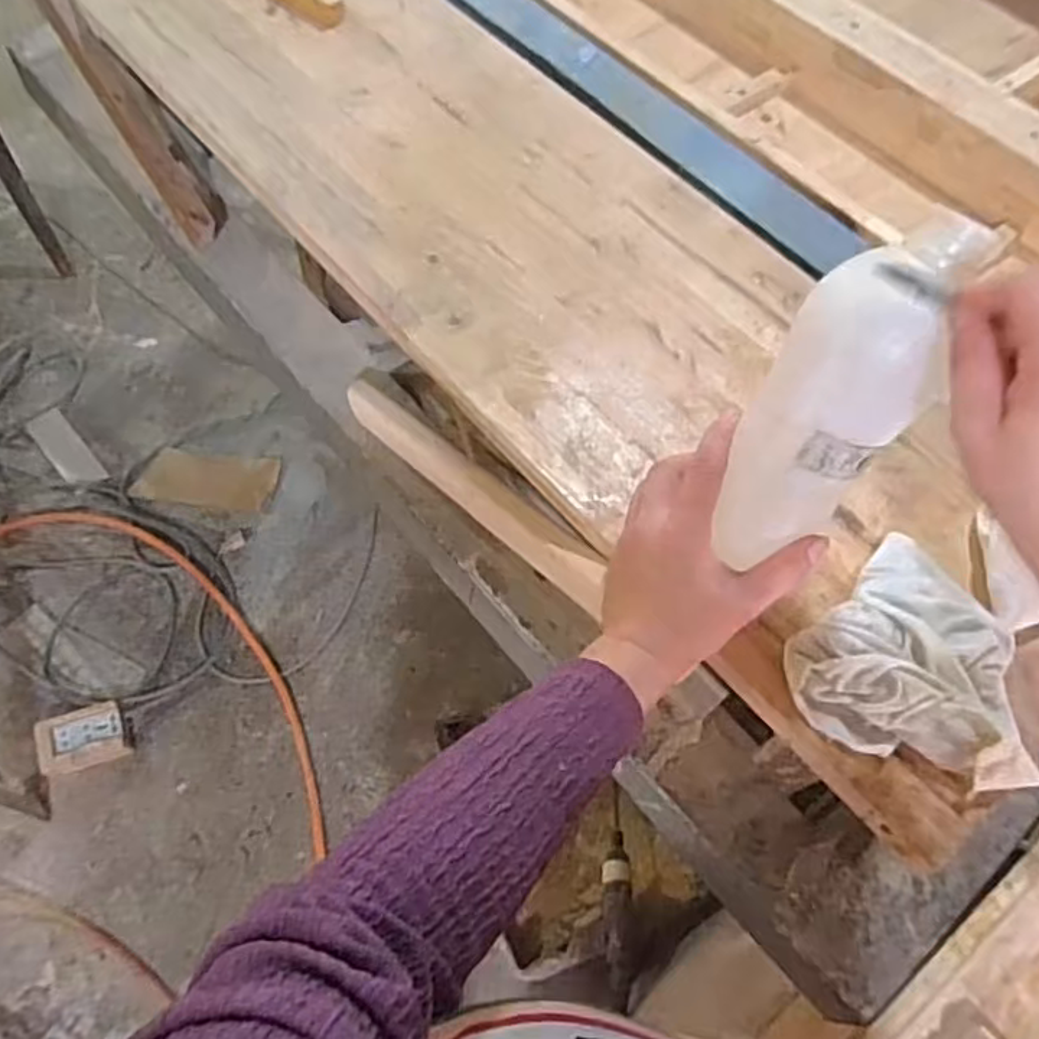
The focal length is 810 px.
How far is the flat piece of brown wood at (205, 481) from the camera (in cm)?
161.0
